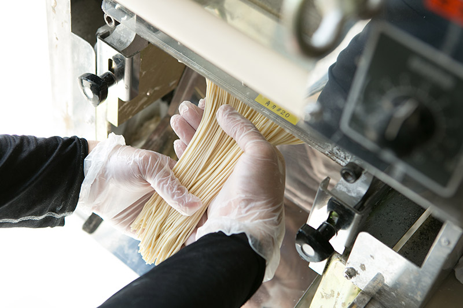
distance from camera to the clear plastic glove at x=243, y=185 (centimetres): 76.5
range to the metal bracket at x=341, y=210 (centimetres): 66.1
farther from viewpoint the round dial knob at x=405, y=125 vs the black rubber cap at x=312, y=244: black rubber cap
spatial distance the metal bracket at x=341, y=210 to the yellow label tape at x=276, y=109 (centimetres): 12.1
